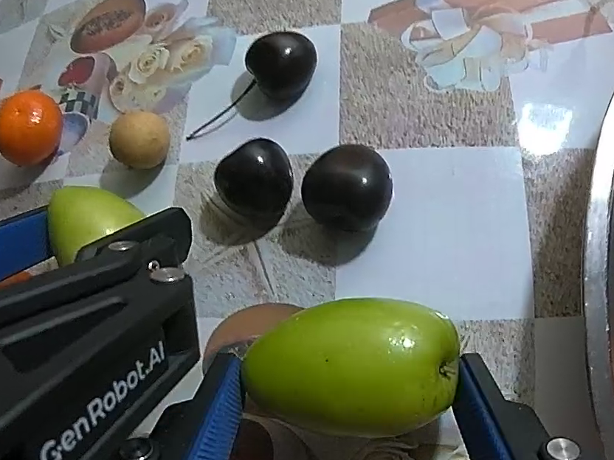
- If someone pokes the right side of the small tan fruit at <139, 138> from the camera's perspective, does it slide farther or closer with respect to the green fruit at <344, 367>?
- Farther.
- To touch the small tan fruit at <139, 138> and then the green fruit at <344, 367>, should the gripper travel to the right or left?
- Right.
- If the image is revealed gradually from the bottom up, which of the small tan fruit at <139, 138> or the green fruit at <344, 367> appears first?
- The green fruit.
